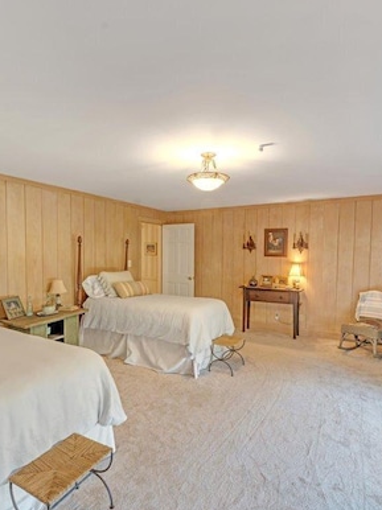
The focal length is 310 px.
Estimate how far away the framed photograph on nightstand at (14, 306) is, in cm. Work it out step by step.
Edges: (7, 295), (15, 318)
Actual span ≈ 28.9 cm
Span in the image = √((15 - 7)² + (318 - 295)²) = 24 px
Distance from the camera = focal length × actual span / span in the image = 310 × 28.9 / 24 = 373.3 cm
